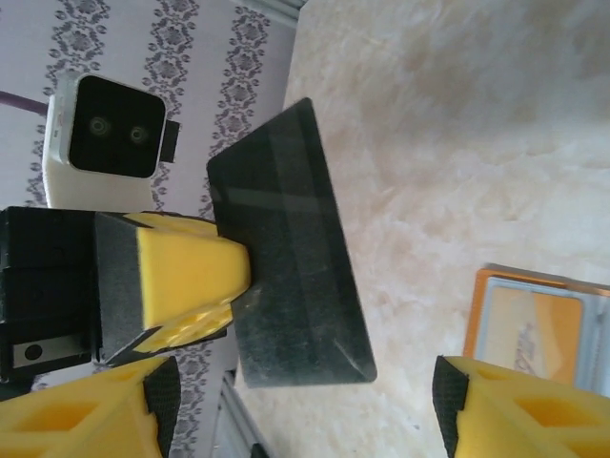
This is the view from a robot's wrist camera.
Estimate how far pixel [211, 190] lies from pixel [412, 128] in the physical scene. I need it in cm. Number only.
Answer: 26.7
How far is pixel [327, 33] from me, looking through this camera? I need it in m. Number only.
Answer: 0.557
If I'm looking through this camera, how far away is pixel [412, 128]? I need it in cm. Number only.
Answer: 35.6
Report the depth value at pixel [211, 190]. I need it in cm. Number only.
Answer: 14.3
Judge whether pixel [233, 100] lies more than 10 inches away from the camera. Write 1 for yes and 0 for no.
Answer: 1
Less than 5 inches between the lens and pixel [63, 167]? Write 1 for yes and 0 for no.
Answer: 0
